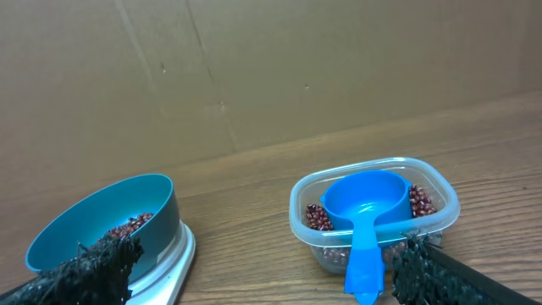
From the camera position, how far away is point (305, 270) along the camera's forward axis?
0.306 meters

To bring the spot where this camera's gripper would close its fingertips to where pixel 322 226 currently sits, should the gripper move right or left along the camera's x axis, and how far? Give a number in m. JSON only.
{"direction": "right", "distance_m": 0.059}

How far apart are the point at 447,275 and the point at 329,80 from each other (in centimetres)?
53.6

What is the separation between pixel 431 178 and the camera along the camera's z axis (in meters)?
0.290

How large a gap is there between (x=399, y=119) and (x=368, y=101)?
76mm

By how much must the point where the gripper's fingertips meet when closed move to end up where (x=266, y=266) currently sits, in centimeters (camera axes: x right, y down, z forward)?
(-0.2, 10.3, 23.2)

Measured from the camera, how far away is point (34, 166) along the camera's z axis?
28.74 inches

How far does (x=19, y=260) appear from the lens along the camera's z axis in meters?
0.478

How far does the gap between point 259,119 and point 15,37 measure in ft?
1.814

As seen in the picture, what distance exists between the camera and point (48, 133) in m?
0.683

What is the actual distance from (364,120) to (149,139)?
0.505 m

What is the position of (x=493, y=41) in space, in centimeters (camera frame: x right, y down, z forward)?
(42.1, -20.6, 50.9)

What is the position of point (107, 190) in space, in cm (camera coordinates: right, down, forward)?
(-23.3, 5.7, 39.6)

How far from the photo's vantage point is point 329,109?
0.596 metres

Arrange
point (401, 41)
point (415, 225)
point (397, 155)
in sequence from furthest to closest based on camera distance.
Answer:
point (401, 41), point (397, 155), point (415, 225)

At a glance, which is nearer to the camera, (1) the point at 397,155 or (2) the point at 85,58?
(1) the point at 397,155

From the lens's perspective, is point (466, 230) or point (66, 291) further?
point (466, 230)

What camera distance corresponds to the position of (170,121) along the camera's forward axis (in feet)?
2.102

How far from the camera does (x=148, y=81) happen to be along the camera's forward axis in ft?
1.988

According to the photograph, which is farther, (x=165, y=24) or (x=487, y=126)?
(x=165, y=24)

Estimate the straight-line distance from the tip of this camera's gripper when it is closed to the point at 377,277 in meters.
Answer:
0.128

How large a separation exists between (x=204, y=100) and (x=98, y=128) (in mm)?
282

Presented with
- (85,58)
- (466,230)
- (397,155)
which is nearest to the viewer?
(466,230)

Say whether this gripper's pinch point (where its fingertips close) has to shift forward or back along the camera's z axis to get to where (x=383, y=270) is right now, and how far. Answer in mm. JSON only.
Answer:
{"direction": "forward", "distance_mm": 96}

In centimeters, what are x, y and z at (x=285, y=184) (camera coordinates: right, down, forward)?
(3.0, 5.7, 47.6)

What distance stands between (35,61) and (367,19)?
712 millimetres

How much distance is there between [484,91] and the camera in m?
0.549
